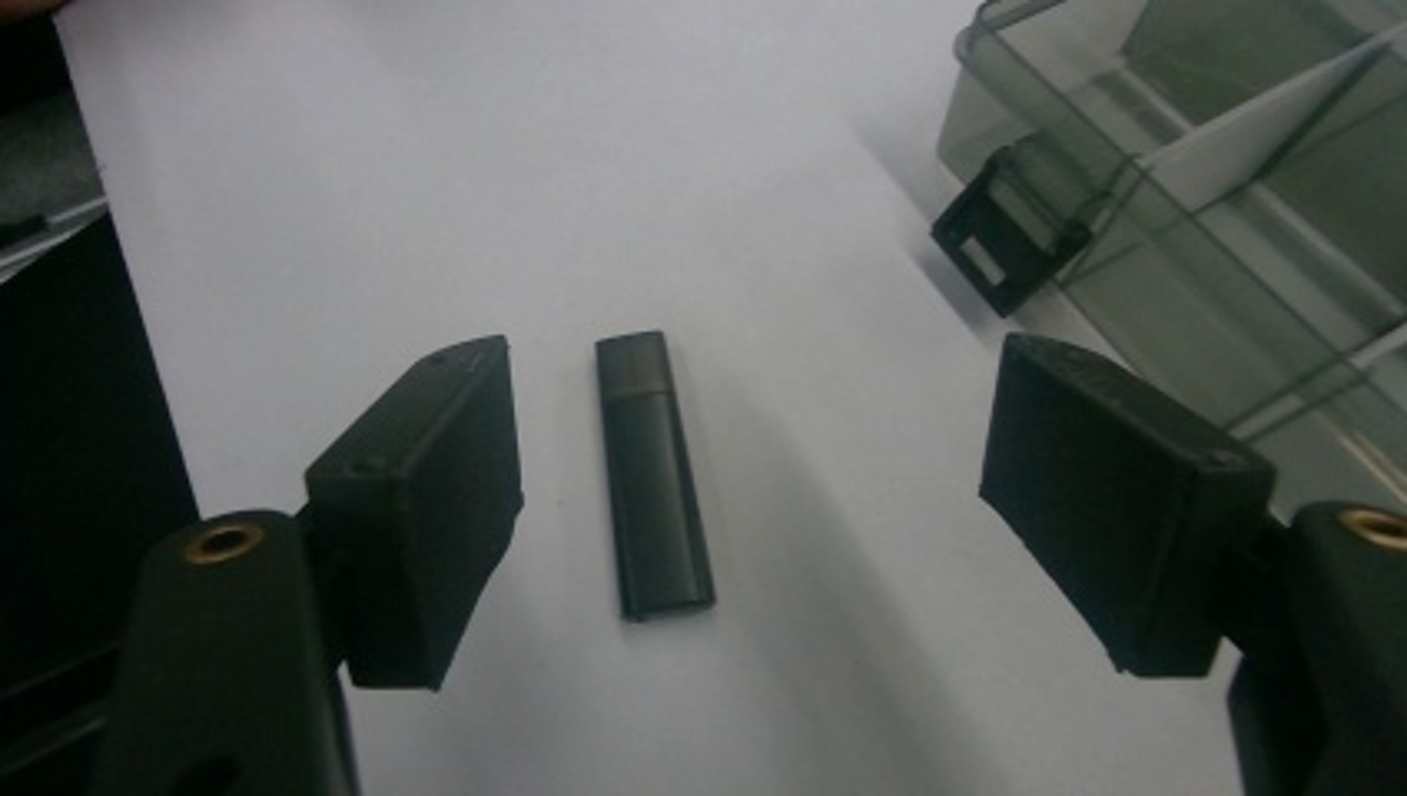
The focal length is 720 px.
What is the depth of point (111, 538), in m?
0.167
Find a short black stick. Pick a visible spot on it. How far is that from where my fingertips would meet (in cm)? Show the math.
Where the fingertips would meet: at (759, 439), depth ≈ 11.2 cm
Short black stick: at (652, 475), depth ≈ 14.7 cm
Forward = object depth - fingertip depth = 14.7 - 11.2 = 3.5 cm
Right of the fingertips ≈ -1.9 cm
Down from the fingertips ≈ 0.9 cm
Distance = √(forward² + right² + down²) = √(3.5² + (-1.9)² + 0.9²) = 4.1 cm
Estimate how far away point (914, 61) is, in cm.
20.2
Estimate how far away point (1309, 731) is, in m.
0.058
